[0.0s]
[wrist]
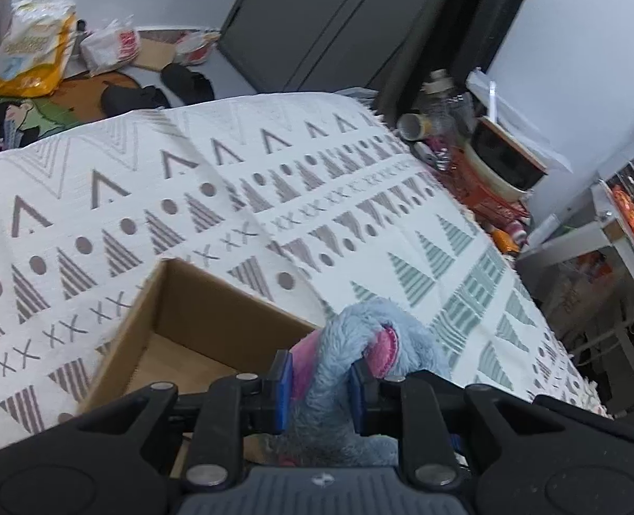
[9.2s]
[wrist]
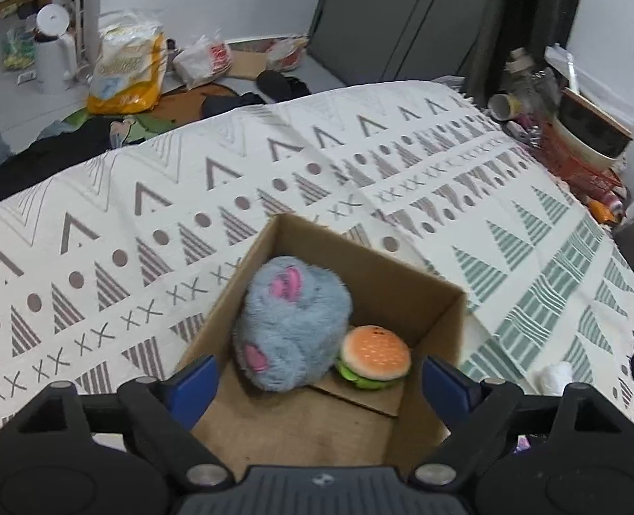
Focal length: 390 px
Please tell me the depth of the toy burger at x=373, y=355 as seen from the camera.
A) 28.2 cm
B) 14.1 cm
A
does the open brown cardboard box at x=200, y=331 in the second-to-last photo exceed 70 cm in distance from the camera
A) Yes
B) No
B
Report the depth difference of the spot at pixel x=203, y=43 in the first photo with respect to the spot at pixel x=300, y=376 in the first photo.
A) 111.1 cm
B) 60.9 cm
A
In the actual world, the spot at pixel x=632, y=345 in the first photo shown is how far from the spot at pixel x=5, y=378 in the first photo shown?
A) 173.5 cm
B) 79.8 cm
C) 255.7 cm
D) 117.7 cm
D
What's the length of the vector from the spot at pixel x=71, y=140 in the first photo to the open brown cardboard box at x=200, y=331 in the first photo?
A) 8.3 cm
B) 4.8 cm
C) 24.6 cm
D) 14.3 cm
C
